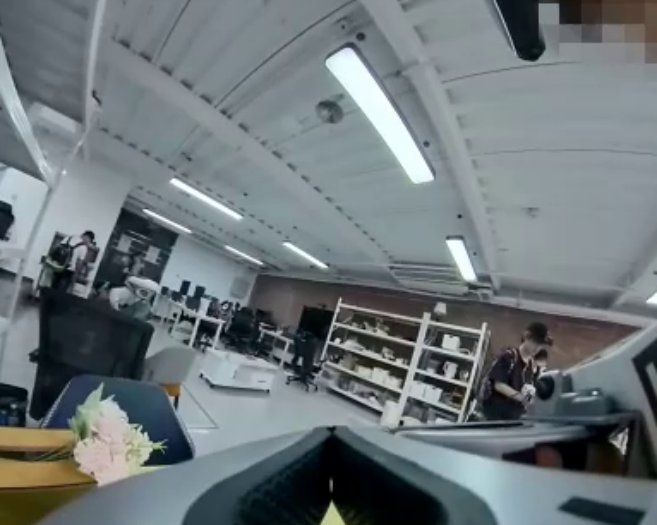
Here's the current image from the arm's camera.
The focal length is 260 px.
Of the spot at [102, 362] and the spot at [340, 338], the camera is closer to the spot at [102, 362].
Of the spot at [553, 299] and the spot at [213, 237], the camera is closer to the spot at [553, 299].
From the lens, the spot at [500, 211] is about 2.57 m away.
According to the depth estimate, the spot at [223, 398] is 2.74 m from the camera.
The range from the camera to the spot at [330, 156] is 2.76 m.
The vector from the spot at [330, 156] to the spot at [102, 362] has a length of 2.67 m.
